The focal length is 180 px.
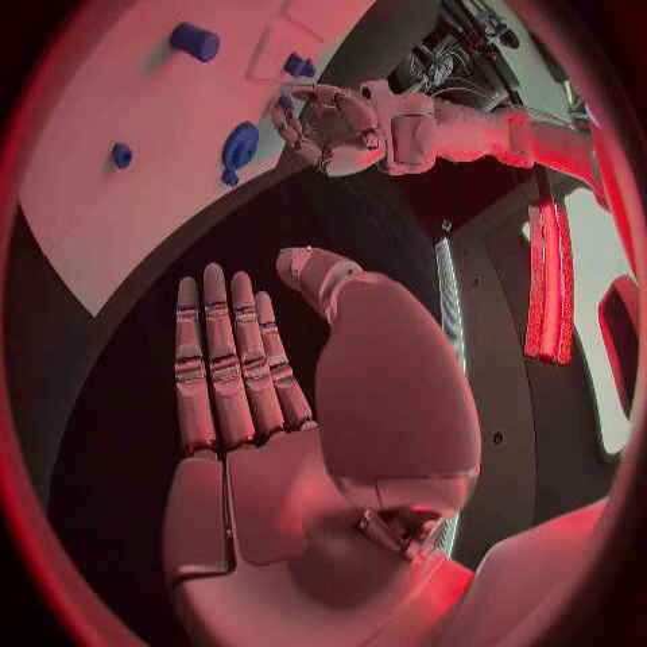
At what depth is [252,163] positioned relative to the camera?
0.257 m

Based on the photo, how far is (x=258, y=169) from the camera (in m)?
0.287

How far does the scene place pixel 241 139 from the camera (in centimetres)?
17.4

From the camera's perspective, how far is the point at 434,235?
2.492 m

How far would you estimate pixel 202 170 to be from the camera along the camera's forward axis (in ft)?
0.547

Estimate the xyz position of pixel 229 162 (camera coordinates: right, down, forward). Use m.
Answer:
(-0.117, -0.171, 0.187)

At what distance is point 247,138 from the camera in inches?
7.00

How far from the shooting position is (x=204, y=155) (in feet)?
0.495

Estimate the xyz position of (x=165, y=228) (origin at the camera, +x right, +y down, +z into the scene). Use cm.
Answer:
(-19.3, -9.6, 16.8)

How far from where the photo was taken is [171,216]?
6.57 inches

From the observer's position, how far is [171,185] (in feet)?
0.446
